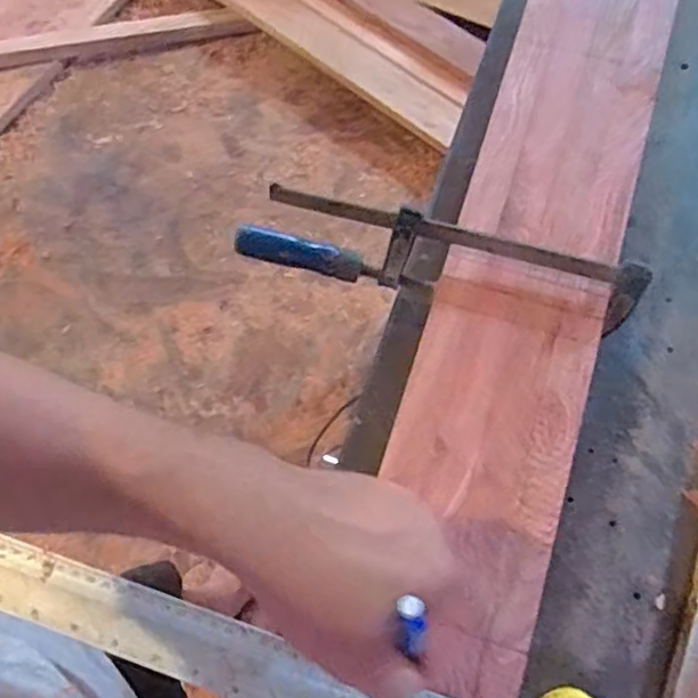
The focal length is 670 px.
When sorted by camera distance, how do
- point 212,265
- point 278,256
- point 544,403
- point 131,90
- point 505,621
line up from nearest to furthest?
point 505,621 → point 544,403 → point 278,256 → point 212,265 → point 131,90

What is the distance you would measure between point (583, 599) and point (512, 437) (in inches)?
5.99

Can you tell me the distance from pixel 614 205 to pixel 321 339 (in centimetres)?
98.0

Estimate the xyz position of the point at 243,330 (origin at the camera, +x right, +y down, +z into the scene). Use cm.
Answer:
(-22.3, -4.0, 141.7)

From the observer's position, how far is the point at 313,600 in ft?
0.894

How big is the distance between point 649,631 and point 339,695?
238mm

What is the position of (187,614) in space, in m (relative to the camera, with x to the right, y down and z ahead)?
(-0.095, 0.156, 0.393)

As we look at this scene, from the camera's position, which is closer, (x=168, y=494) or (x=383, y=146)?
(x=168, y=494)

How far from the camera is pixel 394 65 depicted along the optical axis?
5.085 ft

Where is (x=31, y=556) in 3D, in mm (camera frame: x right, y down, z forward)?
(-195, 127, 411)

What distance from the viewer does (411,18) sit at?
5.059ft

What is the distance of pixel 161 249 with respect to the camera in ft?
4.867

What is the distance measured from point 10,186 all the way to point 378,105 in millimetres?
886

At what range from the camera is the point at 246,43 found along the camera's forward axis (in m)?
1.666

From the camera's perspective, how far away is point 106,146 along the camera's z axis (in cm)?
158.0

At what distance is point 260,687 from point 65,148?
1.502 m

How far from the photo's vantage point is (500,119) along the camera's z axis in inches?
19.64

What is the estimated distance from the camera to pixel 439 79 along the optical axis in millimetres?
1500

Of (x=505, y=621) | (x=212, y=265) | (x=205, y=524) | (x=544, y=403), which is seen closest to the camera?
(x=205, y=524)

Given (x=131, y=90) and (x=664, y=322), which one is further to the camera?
(x=131, y=90)

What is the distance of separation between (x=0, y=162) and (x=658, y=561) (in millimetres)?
1612

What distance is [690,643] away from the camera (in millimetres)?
455

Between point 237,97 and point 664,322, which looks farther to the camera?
point 237,97
